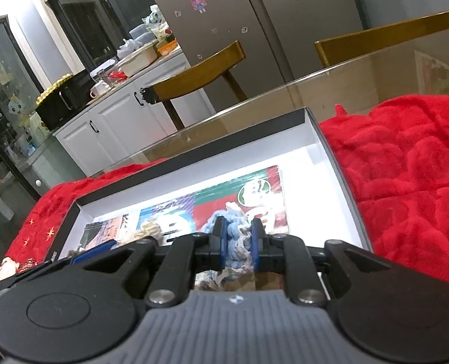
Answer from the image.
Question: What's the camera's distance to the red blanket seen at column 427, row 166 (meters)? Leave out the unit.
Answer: 0.151

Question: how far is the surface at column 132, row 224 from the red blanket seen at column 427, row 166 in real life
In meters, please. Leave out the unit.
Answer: 0.293

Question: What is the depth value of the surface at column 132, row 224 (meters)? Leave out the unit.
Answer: 0.273

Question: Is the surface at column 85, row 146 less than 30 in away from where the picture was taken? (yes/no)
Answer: No

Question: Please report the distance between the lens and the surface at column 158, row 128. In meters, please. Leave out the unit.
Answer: 1.793

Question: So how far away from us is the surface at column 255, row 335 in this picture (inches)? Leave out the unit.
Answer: 1.8

